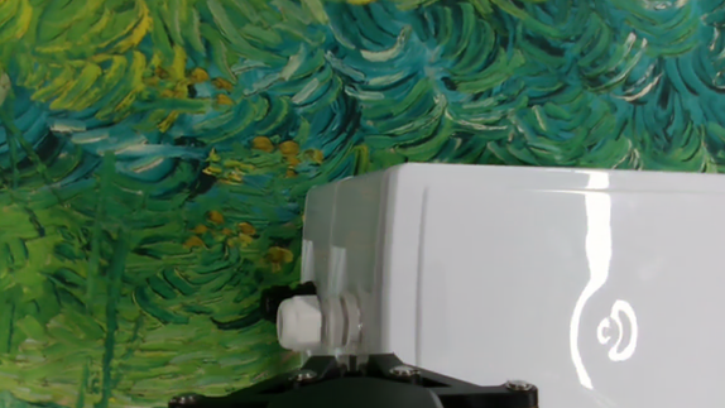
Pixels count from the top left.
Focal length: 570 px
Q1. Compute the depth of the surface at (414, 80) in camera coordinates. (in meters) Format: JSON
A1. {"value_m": 0.470}

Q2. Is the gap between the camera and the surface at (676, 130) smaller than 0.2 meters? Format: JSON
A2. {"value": false}

